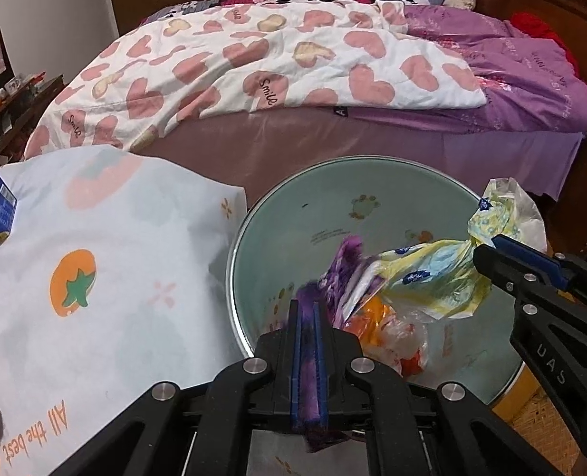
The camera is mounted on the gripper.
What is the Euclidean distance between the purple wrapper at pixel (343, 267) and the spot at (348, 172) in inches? 4.2
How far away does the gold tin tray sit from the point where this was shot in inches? Not in the image.
